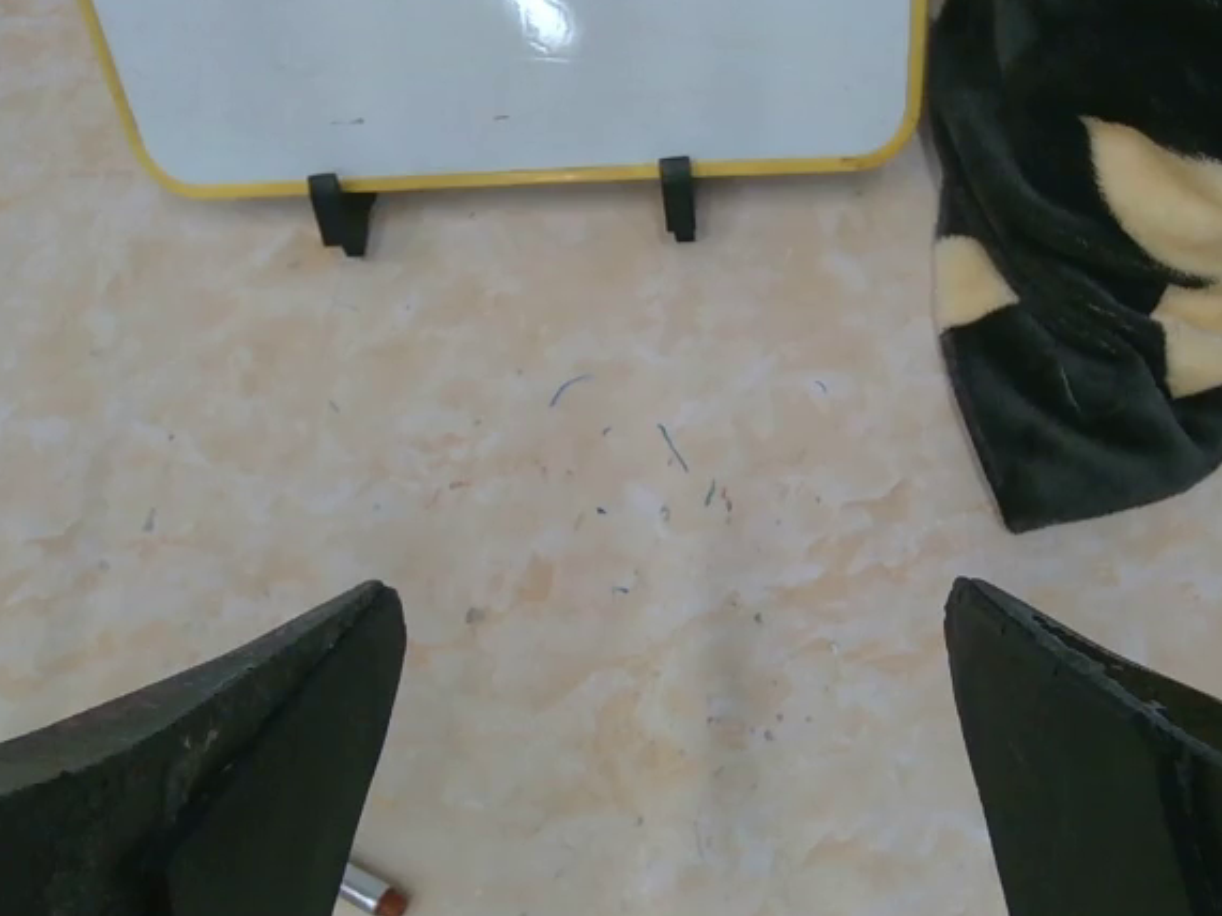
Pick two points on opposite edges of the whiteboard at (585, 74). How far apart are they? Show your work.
Actual span ≈ 35.0 cm
Opposite edges: (108, 74), (921, 74)
Span in the image = 921 - 108 = 813 px
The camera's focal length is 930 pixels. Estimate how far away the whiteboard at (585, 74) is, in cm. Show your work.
Depth = focal length * actual span / span in the image = 930 * 35.0 / 813 = 40.0 cm
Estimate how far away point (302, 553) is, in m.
0.381
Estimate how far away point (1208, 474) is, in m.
0.346
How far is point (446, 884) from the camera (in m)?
0.326
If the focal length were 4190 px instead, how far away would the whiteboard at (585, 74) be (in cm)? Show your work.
Depth = focal length * actual span / span in the image = 4190 * 35.0 / 813 = 180.4 cm
